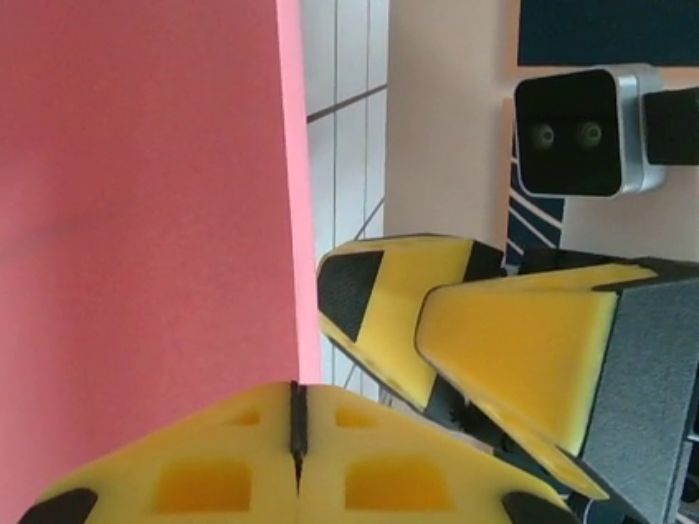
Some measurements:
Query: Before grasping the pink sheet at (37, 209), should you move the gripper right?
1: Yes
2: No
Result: 2
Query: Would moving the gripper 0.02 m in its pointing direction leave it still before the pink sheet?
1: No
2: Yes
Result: 2
